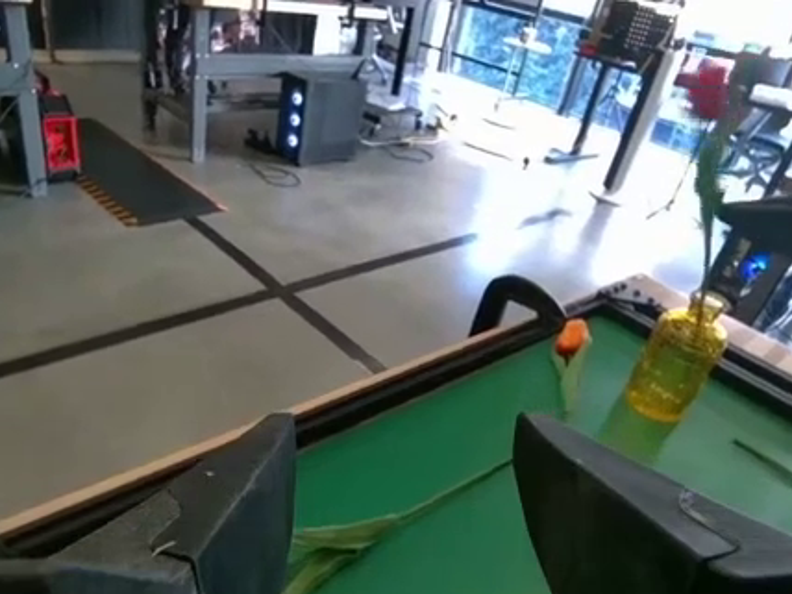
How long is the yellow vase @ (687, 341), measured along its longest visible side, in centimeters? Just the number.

13.0

